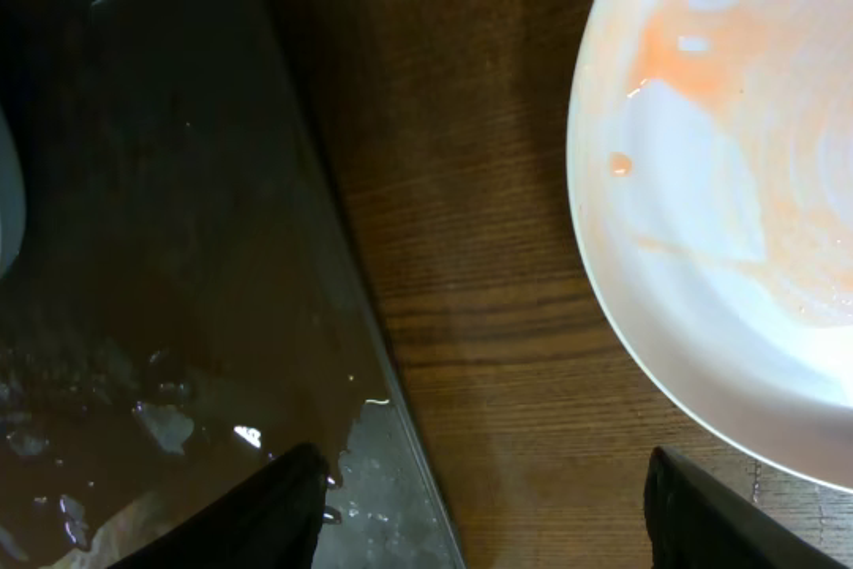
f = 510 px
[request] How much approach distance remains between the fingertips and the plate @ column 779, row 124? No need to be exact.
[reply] about 7 centimetres
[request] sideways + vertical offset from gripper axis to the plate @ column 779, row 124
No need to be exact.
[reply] right by 8 centimetres, up by 5 centimetres
